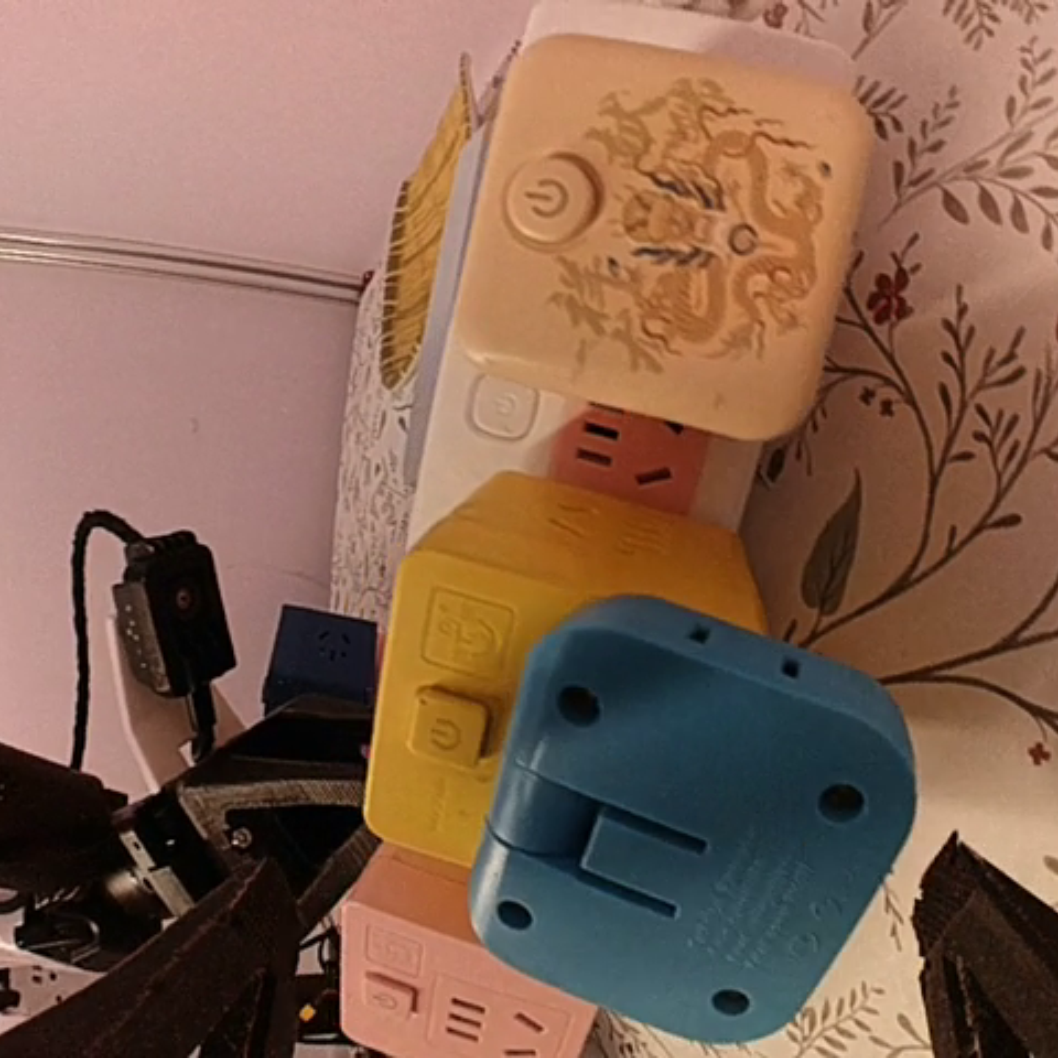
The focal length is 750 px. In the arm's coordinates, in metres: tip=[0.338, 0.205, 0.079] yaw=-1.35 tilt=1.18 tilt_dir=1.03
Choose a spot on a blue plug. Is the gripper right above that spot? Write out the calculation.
Blue plug: pixel (695, 816)
Spot straight below the gripper: (632, 905)
Gap right in the picture ≈ 0.010 m
Gap up in the picture ≈ 0.014 m
Picture right, in the arm's axes = (cos(yaw), sin(yaw)) = (cos(-1.35), sin(-1.35)) = (0.219, -0.976)
Picture up, in the arm's axes = (-sin(yaw), cos(yaw)) = (0.976, 0.219)
Move = gap right * picture right + gap up * picture up = 0.010 * (0.219, -0.976) + 0.014 * (0.976, 0.219) = (0.016, -0.007) m
Goal = tip + move = (0.338, 0.205) + (0.016, -0.007) = (0.354, 0.198) m
Length of the move = sqrt(0.016^2 + (-0.007)^2) = 0.017 m
Lined up (within 0.02 m)? 0.017 < 0.02, so yes
